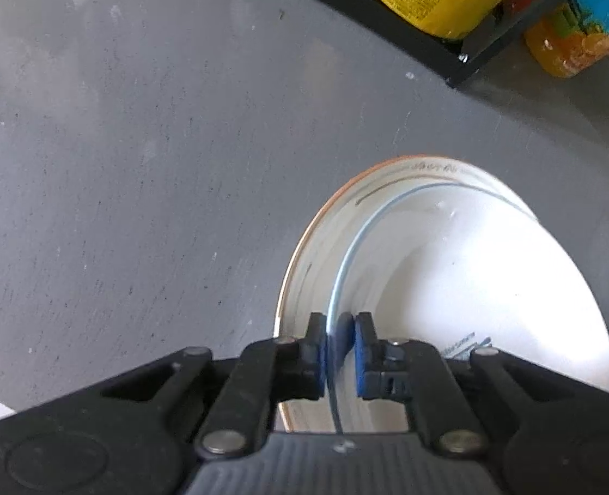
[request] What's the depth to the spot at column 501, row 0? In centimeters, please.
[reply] 21.2 centimetres
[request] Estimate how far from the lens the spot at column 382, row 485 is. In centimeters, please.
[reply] 5.0 centimetres
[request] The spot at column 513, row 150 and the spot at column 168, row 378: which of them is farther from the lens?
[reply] the spot at column 513, row 150
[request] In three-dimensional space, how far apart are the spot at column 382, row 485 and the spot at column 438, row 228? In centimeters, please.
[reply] 17.0 centimetres
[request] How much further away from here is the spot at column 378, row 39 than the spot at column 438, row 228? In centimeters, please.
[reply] 5.9 centimetres
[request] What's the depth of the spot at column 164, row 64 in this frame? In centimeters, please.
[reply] 20.1 centimetres
